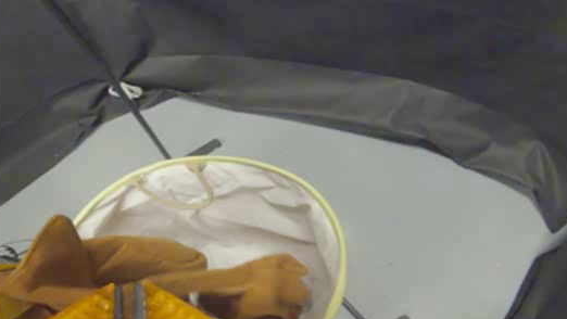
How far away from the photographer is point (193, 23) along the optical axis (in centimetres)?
76.5

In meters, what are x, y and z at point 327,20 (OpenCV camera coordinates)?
(0.152, -0.367, 0.710)

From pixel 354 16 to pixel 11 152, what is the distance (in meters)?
1.312

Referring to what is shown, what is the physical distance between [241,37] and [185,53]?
183 millimetres

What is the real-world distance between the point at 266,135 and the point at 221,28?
0.386m

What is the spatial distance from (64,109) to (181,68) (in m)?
0.442

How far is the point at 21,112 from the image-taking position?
82.9 centimetres

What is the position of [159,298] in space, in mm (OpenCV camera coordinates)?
(-47, 66, 117)

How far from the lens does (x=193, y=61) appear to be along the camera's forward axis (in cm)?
89.8

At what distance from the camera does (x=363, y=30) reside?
692 millimetres

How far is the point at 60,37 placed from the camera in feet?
2.175

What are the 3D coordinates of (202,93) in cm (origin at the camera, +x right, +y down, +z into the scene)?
(-24.0, -23.1, 98.7)

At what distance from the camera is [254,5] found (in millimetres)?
715

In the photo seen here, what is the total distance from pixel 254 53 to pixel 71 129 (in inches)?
28.83

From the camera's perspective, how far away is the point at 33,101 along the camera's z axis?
32.12 inches

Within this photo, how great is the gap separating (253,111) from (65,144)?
0.727 metres

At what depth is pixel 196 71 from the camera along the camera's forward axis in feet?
3.017

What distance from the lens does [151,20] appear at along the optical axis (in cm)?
74.0
